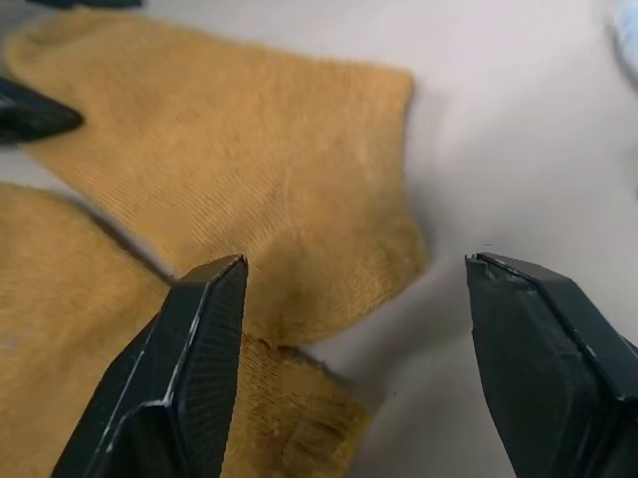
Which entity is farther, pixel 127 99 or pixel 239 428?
pixel 127 99

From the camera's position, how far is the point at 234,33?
0.178 meters

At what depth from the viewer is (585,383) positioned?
6.1 centimetres

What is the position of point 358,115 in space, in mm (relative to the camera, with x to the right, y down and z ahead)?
(12, -39, 142)

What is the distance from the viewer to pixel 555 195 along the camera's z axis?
12.7 cm

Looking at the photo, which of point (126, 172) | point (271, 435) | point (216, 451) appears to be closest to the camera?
point (216, 451)

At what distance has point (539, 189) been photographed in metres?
0.128

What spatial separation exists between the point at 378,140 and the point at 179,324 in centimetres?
8.9

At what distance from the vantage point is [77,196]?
0.148 m

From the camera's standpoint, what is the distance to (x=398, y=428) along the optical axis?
10.1cm

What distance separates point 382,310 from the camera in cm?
11.5

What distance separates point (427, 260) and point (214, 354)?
6.7cm

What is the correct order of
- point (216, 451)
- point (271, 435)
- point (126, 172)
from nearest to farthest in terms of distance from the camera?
1. point (216, 451)
2. point (271, 435)
3. point (126, 172)

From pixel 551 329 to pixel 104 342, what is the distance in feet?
0.334

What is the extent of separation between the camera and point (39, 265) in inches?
5.02

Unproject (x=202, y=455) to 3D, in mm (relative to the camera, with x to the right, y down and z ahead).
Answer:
(-17, 32, 67)

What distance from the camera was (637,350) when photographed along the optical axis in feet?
0.211

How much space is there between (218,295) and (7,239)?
0.093 meters

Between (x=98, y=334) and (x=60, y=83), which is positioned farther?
(x=60, y=83)

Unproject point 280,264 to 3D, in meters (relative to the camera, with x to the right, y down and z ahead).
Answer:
(-0.010, 0.007, 0.121)

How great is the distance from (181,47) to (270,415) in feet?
0.444

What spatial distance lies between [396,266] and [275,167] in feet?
0.153

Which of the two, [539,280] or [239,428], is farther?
[239,428]
